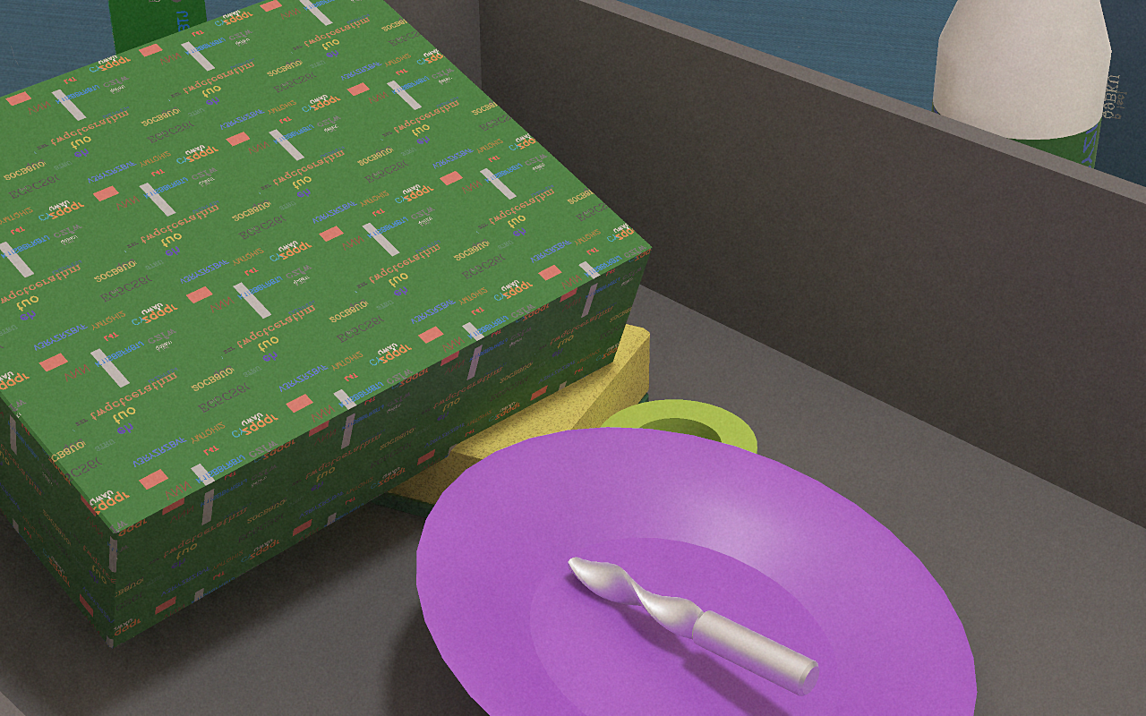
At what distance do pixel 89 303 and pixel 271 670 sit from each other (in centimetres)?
12.6

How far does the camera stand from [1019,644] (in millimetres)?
585

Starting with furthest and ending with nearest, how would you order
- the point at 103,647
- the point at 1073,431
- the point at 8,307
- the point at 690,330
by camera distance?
1. the point at 690,330
2. the point at 1073,431
3. the point at 103,647
4. the point at 8,307

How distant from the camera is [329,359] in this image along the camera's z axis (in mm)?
564

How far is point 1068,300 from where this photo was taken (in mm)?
626

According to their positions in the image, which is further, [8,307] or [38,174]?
[38,174]

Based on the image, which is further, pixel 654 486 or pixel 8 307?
pixel 654 486

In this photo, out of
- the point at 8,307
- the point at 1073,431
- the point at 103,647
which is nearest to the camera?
the point at 8,307

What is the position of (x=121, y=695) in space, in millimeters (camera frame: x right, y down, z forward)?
(-138, 103, 567)

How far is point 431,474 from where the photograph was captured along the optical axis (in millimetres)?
633

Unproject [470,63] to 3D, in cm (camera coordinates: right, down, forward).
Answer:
(-4.5, -12.9, 81.0)

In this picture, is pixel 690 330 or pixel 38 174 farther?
pixel 690 330

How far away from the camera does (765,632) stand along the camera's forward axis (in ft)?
1.884

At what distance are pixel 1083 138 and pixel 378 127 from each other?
24.7 centimetres

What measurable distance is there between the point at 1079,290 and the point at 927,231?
6.3 centimetres

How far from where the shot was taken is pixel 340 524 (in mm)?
642

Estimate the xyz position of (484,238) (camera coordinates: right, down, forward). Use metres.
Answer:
(-0.029, -0.039, 0.611)

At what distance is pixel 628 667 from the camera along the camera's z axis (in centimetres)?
54.7

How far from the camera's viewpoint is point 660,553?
594mm

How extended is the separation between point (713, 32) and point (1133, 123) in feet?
1.578

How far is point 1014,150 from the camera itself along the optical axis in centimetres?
62.5

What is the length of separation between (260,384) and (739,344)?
0.827ft

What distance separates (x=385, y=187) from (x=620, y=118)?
169 millimetres
